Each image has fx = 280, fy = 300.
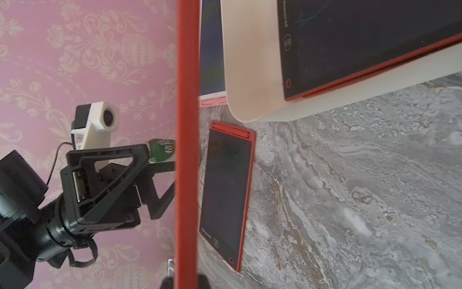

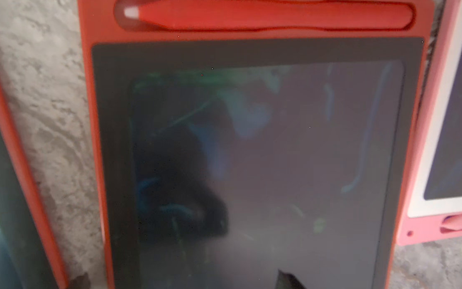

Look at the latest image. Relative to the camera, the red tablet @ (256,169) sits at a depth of 0.11 m.
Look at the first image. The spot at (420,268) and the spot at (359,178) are 0.08 m apart.
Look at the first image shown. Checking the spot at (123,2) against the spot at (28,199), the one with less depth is the spot at (28,199).
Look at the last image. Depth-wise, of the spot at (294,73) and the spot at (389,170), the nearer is the spot at (294,73).
